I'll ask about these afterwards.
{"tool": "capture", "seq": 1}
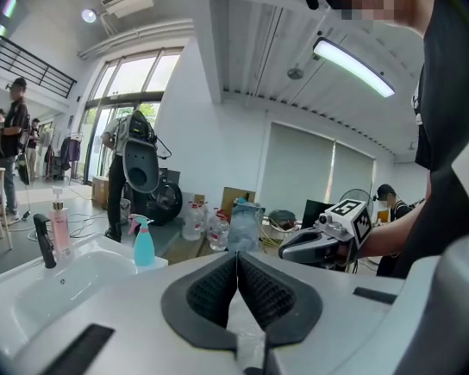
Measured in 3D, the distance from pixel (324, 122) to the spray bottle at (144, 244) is 13 feet.
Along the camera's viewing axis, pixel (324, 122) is 9 feet out.
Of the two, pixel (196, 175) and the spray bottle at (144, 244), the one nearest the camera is the spray bottle at (144, 244).
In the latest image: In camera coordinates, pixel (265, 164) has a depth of 9 feet.
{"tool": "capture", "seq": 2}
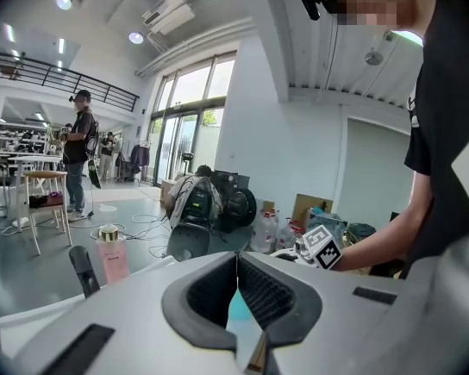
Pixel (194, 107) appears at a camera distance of 12 feet.
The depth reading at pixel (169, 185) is 9 feet.
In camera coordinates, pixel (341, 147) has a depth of 6 feet.
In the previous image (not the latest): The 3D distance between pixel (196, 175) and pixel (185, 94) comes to 7 feet.
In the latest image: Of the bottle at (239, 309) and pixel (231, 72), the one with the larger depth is pixel (231, 72).
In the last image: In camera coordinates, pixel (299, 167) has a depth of 7 feet.
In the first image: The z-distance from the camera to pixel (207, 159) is 9 feet.
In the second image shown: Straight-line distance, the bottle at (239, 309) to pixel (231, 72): 15 feet.
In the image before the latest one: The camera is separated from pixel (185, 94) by 9 feet.
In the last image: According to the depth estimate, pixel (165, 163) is 13 feet from the camera.
